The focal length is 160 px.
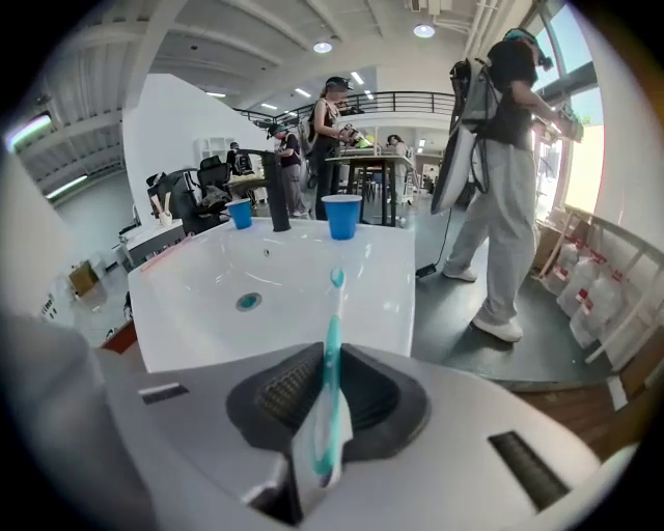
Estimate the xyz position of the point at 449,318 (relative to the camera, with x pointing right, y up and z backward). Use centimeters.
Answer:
(60.4, -27.9, -68.9)

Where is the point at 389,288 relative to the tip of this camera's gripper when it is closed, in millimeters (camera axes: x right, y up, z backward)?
(73, 25, -74)

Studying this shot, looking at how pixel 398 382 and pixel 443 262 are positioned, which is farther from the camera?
pixel 443 262

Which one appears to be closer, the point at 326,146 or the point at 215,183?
the point at 326,146

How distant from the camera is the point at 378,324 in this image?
0.459ft

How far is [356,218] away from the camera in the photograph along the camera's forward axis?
0.289 m

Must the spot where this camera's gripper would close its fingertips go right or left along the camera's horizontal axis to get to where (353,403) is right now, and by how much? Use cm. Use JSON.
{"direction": "right", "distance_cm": 2.0}

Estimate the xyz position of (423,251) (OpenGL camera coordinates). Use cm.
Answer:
(81.1, 12.9, -130.7)

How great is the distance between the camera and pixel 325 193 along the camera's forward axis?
1541mm

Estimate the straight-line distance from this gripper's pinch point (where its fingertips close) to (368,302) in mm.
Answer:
75

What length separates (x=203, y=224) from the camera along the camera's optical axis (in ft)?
6.491

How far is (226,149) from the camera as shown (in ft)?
9.069

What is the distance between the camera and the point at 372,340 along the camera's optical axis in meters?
0.126

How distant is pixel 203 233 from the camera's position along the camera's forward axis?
41.9 cm

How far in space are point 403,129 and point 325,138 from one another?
4.832m

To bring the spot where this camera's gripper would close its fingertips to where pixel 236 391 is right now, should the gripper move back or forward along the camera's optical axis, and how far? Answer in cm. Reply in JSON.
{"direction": "back", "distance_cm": 6.0}

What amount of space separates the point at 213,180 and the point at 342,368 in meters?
2.840

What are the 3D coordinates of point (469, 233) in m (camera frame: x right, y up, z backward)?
(0.825, 0.195, -0.773)

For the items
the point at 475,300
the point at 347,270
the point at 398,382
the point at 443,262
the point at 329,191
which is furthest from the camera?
the point at 329,191

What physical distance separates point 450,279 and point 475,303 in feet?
0.819

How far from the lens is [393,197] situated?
1552mm

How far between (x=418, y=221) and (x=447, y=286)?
1.454 metres

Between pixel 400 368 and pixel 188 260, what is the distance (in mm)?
482

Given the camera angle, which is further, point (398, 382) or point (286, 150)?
point (286, 150)

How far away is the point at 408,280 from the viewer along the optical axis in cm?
19.1

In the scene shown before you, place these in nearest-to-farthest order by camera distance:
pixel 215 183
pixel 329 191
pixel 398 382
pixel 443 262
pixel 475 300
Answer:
pixel 398 382 < pixel 475 300 < pixel 443 262 < pixel 329 191 < pixel 215 183

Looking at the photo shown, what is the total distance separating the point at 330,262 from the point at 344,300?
0.317ft
